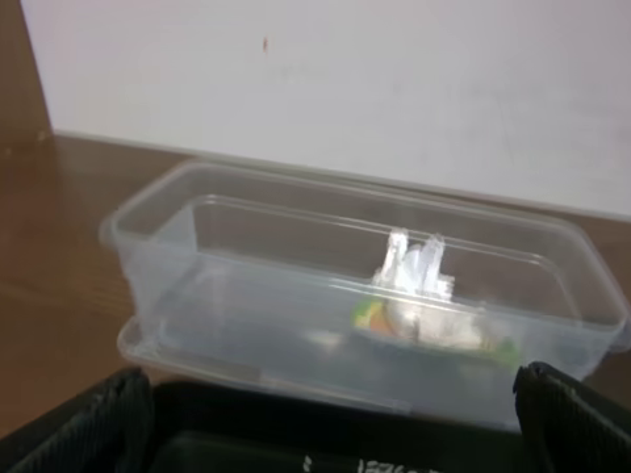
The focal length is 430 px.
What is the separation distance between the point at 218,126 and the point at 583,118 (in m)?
0.49

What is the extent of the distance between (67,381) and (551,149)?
58.4 centimetres

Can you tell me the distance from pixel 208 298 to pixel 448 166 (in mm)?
429

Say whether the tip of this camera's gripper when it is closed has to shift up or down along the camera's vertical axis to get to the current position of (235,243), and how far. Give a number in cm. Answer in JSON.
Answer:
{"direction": "up", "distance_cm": 2.7}

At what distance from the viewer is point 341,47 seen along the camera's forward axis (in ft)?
1.79

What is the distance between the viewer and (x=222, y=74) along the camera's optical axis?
59.3 cm

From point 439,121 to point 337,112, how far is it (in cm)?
13.8

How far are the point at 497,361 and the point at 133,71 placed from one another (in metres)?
0.61

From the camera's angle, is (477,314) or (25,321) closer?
(477,314)

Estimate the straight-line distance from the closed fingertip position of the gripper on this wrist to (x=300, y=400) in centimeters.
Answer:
16.0

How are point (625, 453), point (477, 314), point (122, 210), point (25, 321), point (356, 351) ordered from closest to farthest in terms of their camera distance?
point (625, 453) < point (477, 314) < point (356, 351) < point (122, 210) < point (25, 321)

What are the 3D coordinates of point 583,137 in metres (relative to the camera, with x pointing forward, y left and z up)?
(0.534, -0.345, 0.128)

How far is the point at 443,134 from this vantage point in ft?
1.87

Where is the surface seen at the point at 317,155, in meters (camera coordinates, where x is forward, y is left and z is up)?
(0.621, -0.003, 0.117)

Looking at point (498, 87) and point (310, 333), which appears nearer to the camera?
point (310, 333)

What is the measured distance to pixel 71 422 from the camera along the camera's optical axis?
70 mm

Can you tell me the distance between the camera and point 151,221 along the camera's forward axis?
318 mm

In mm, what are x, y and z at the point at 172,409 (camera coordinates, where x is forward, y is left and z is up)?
(256, 85, -103)

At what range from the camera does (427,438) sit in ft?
0.80

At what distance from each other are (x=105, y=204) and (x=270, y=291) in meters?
0.35

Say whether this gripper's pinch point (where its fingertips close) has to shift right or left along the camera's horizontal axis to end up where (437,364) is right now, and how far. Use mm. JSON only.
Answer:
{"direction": "right", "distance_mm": 71}

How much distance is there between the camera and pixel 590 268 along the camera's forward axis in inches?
10.73

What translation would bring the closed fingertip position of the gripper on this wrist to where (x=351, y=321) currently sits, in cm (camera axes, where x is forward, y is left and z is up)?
(15.4, -1.9, -1.6)

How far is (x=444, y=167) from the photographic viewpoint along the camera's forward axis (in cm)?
59.1

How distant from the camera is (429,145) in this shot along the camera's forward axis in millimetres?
580

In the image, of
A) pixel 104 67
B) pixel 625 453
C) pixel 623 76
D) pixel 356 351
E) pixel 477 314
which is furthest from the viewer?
pixel 104 67

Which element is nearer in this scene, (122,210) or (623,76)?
(122,210)
